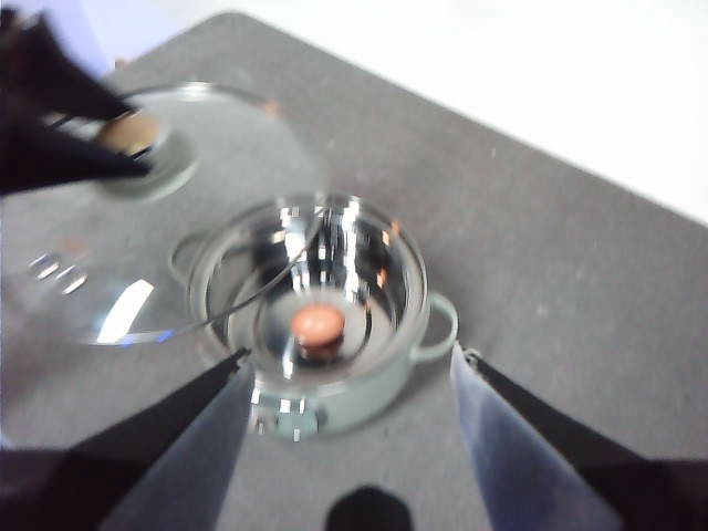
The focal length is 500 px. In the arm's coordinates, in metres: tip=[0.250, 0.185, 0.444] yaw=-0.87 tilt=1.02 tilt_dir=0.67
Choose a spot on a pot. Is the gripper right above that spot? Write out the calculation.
Pot: at (332, 405)
Where the gripper would land: below the picture
Error right in the picture ≈ -0.011 m
Error up in the picture ≈ 0.110 m
Picture right, in the arm's axes = (cos(yaw), sin(yaw)) = (cos(-0.87), sin(-0.87)) = (0.645, -0.764)
Picture up, in the arm's axes = (-sin(yaw), cos(yaw)) = (0.764, 0.645)
Move = error right × picture right + error up × picture up = -0.011 × (0.645, -0.764) + 0.110 × (0.764, 0.645) = (0.077, 0.079) m
Goal = tip + move = (0.250, 0.185) + (0.077, 0.079) = (0.327, 0.264) m
Length of the move = √(0.077² + 0.079²) = 0.110 m
Lined up (within 0.02 m)? 0.110 ≥ 0.02, so no
